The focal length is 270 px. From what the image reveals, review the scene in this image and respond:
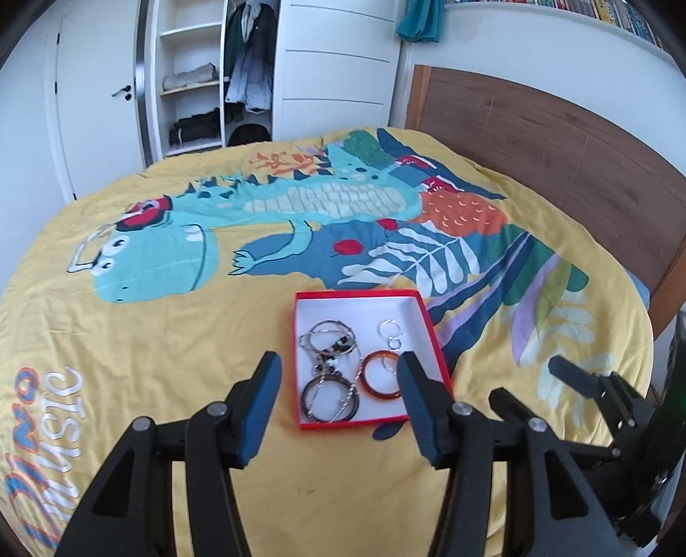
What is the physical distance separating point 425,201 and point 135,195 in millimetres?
962

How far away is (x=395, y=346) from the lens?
40.3 centimetres

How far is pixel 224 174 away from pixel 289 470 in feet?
2.843

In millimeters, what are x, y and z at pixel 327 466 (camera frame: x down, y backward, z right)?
(222, -262, -18)

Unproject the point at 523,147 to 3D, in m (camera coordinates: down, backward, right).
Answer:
(-0.500, -0.761, 0.679)

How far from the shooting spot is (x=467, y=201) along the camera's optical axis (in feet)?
2.144

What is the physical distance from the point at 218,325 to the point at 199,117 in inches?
57.20

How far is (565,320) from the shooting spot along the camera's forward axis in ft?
1.250

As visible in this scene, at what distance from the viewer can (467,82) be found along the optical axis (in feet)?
2.877

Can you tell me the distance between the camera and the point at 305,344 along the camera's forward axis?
0.387 meters

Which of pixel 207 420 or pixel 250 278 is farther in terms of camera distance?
pixel 250 278

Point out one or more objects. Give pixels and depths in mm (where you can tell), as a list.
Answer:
- bedspread (146, 343): 344 mm
- amber bangle (380, 380)
- wooden headboard (564, 157)

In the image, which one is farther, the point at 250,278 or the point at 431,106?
the point at 431,106

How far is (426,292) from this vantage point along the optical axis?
18.99 inches

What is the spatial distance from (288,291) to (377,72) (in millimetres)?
1536

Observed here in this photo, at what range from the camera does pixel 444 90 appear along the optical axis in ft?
3.335

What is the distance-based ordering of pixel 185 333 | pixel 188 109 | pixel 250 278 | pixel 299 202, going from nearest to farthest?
pixel 185 333 < pixel 250 278 < pixel 299 202 < pixel 188 109

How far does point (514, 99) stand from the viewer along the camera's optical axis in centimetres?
71.1
